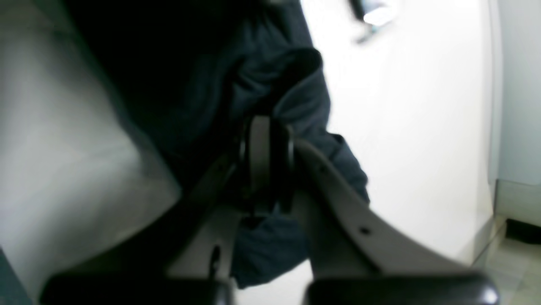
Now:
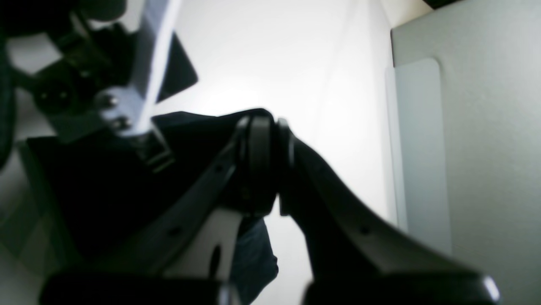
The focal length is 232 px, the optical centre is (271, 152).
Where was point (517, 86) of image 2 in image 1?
out of view
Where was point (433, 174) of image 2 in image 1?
out of view
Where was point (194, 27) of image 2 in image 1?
out of view
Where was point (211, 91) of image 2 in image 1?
out of view
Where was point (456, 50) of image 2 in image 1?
out of view
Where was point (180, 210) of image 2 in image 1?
on the gripper
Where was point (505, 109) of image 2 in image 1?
out of view
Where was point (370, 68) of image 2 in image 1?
out of view
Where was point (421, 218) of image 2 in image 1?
[522, 132]
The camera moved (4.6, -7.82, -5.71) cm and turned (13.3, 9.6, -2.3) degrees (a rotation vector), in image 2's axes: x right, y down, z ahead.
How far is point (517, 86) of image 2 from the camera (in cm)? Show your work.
Match in image 1: out of view, so can't triangulate
Depth ≈ 46.3 cm
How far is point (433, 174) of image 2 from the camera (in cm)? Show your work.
Match in image 1: out of view, so can't triangulate
Depth ≈ 59.0 cm
